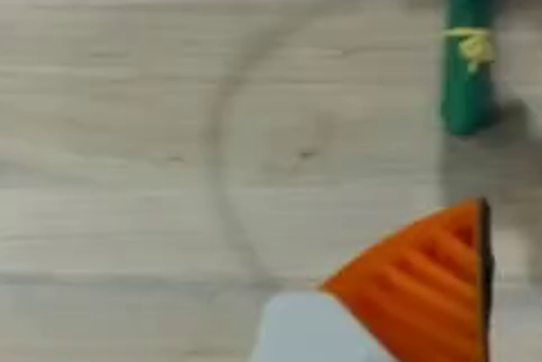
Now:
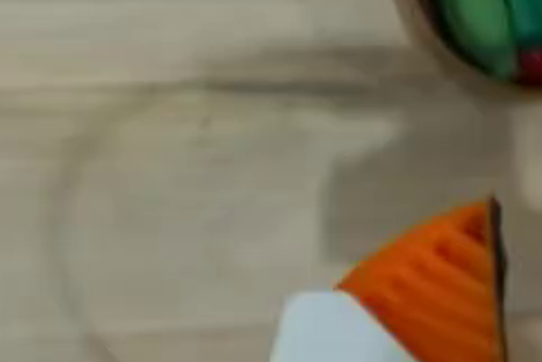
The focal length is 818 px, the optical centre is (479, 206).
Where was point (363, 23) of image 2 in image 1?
out of view
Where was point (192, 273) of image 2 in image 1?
out of view
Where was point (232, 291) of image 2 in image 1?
out of view
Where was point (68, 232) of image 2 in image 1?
out of view
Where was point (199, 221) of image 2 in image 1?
out of view
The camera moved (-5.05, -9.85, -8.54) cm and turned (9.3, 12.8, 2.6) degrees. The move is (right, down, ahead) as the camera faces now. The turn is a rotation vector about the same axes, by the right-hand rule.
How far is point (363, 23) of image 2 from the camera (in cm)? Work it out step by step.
In image 1: out of view, so can't triangulate
Depth ≈ 46.2 cm
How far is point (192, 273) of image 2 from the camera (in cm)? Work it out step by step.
In image 1: out of view, so can't triangulate
Depth ≈ 45.6 cm
